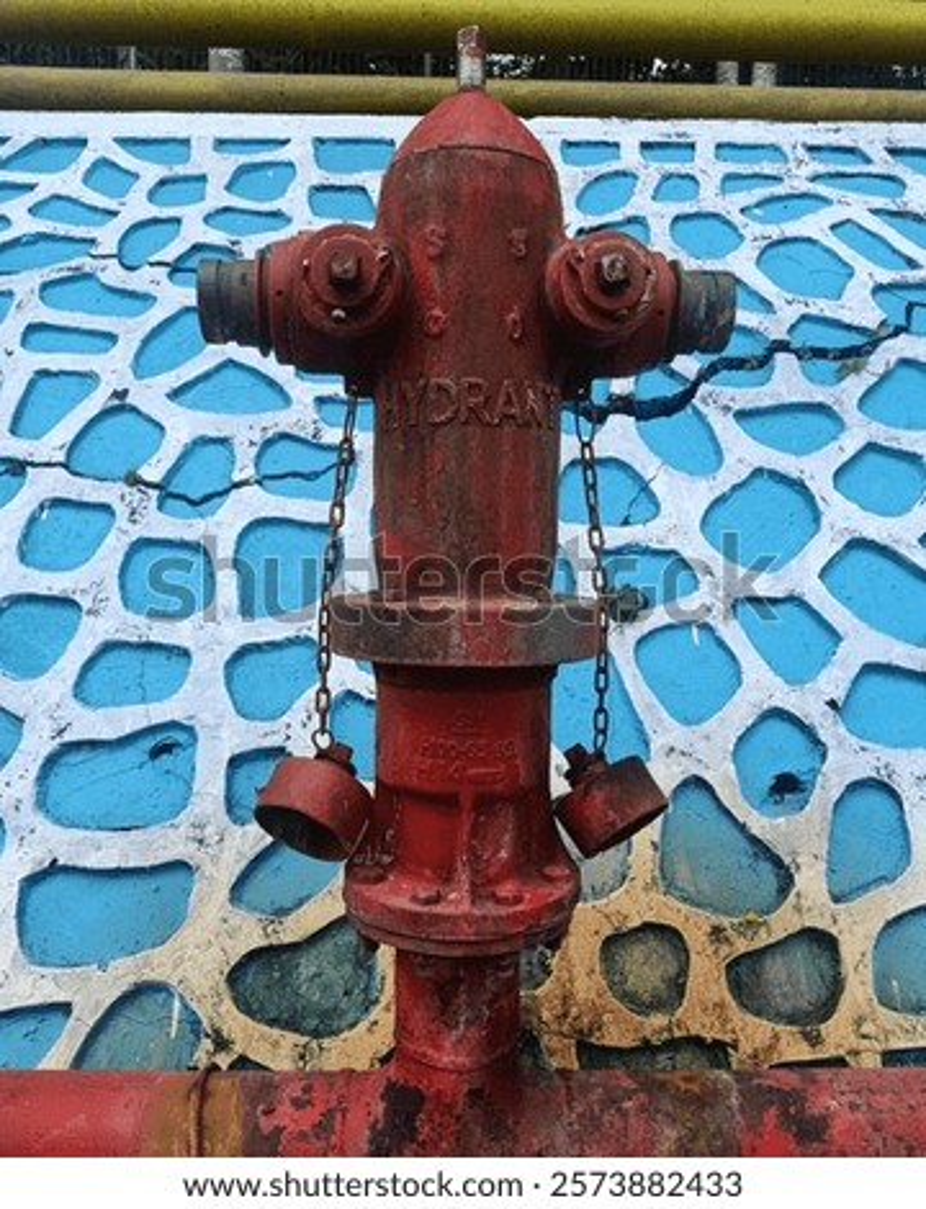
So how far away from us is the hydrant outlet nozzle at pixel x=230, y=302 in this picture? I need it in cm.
129.1

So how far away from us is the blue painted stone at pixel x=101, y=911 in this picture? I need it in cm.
173.7

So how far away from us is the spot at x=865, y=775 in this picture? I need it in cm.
184.7

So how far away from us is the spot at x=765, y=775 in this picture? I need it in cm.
184.8

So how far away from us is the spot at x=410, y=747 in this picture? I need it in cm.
129.6

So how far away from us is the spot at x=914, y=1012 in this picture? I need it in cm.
170.4

